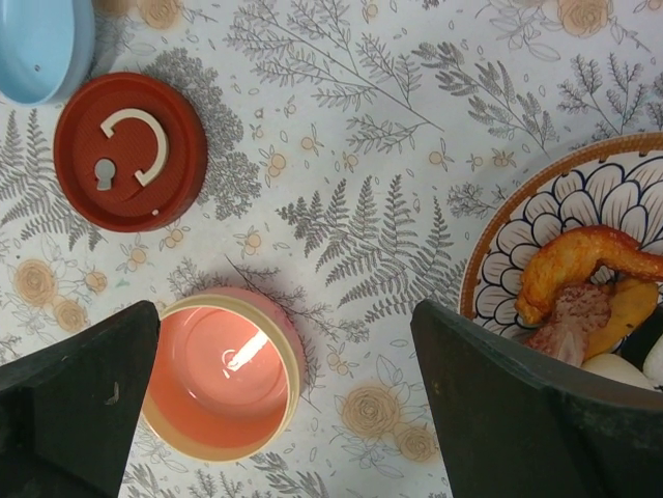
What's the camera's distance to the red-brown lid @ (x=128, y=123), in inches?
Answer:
13 in
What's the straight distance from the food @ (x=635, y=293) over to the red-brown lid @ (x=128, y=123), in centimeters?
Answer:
35 cm
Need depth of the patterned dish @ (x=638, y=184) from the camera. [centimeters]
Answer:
27 cm
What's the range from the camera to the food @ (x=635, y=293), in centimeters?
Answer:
26 cm
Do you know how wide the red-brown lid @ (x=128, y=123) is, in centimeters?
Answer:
12 cm
